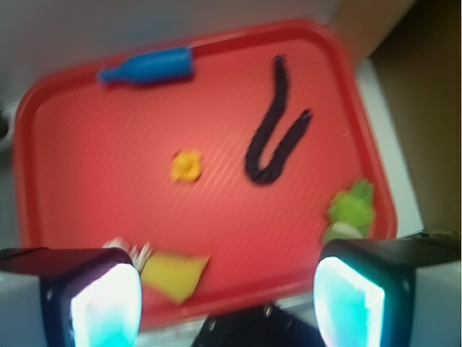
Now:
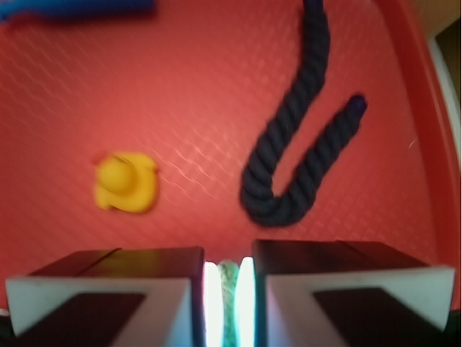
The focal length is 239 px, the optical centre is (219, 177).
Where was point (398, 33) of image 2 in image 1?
[335, 68]
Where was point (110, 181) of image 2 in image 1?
[181, 164]
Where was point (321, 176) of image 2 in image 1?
[286, 156]
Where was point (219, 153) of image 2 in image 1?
[232, 149]
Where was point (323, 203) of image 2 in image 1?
[290, 171]
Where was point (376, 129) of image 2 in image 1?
[321, 128]
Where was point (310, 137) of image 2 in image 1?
[281, 136]
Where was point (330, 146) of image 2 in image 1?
[290, 140]
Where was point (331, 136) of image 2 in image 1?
[290, 134]
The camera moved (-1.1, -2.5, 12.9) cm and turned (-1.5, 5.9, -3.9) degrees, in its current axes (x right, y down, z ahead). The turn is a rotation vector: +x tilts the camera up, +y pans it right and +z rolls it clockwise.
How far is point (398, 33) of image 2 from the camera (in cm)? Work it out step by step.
Match in image 1: (335, 68)
Lens distortion: too large to triangulate
Depth by eye ≈ 15.4 cm
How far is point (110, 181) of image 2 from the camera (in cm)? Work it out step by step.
Match in image 1: (181, 164)
Lens distortion: small
Without the rotation = (181, 164) rotated by (1.5, -5.9, 3.9) degrees = (156, 154)
Parallax in x = 156 - 110 = 46 px
Pixels from centre = 156 - 219 = -63 px
Depth = (focal length * move right - pixels from centre * move ahead) / parallax = (239 * (-1.1) - (-63) * 12.9) / 46 = (-262.9 - (-812.7)) / 46 = 549.8 / 46 = 12.0 cm
